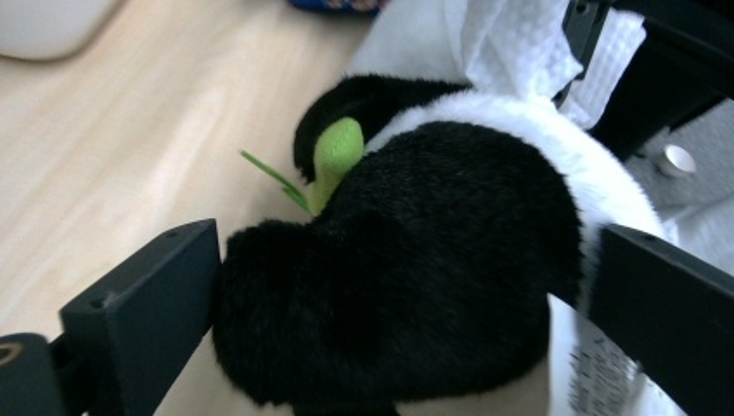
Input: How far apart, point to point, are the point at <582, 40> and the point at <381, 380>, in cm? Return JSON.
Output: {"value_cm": 12.8}
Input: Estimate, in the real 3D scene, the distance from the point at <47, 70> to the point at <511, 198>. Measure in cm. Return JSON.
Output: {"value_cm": 28.7}
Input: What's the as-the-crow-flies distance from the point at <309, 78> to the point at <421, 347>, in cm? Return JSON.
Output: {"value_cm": 23.7}
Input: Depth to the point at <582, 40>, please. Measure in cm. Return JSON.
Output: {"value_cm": 12.9}
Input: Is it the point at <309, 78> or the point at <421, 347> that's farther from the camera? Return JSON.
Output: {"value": "point at <309, 78>"}
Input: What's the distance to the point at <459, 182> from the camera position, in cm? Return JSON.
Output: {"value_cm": 9.7}
